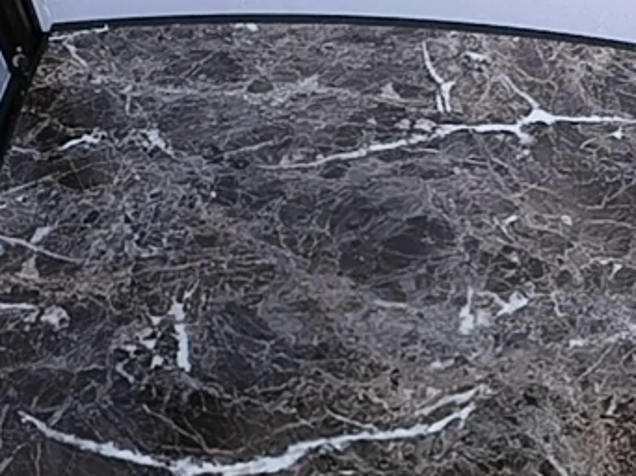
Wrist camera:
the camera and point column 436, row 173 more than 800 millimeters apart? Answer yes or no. no
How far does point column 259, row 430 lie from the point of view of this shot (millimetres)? 293 millimeters
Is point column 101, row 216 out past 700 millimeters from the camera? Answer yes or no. no
